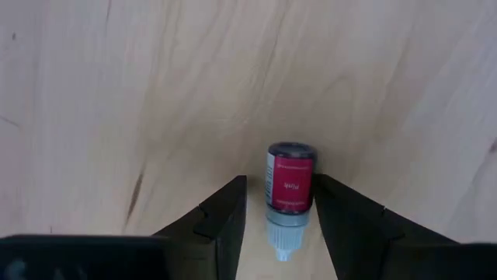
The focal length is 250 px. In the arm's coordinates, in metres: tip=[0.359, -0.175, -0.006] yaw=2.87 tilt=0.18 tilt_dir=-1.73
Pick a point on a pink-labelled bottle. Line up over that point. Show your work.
Pink-labelled bottle: pixel (290, 193)
Where the gripper would land: (273, 185)
Gap right in the image ≈ 0.006 m
Gap up in the image ≈ 0.002 m
Image right, in the arm's axes = (cos(yaw), sin(yaw)) = (cos(2.87), sin(2.87)) = (-0.963, 0.268)
Image up, in the arm's axes = (-sin(yaw), cos(yaw)) = (-0.268, -0.963)
Move = gap right * image right + gap up * image up = 0.006 * (-0.963, 0.268) + 0.002 * (-0.268, -0.963) = (-0.006, 0.000) m
New position = tip + move = (0.359, -0.175) + (-0.006, 0.000) = (0.353, -0.175) m
Distance to move = sqrt((-0.006)^2 + 0.000^2) = 0.006 m
Lined up already (within 0.02 m)? 0.006 < 0.02, so yes
